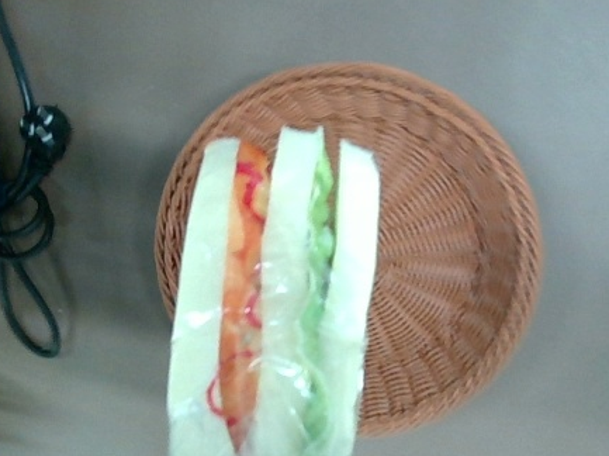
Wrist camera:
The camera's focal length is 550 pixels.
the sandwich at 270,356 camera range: 11.2 centimeters.
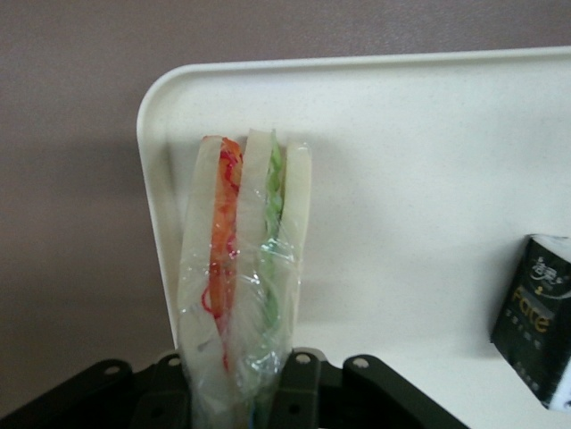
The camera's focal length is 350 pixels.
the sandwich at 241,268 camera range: 11.9 centimeters.
